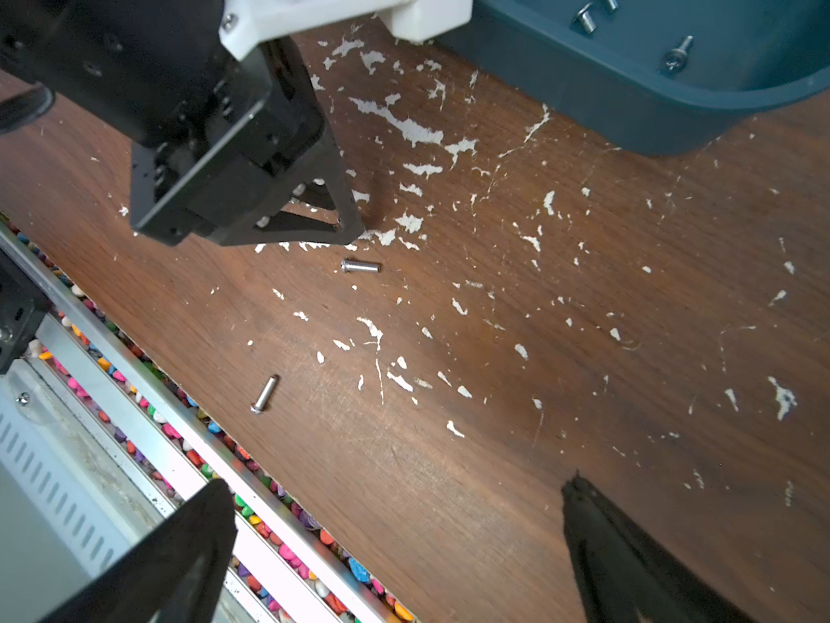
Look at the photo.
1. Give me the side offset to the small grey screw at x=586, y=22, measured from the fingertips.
right 104 mm
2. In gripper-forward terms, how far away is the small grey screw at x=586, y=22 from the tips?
175 mm
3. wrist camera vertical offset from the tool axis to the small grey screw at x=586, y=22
up 131 mm
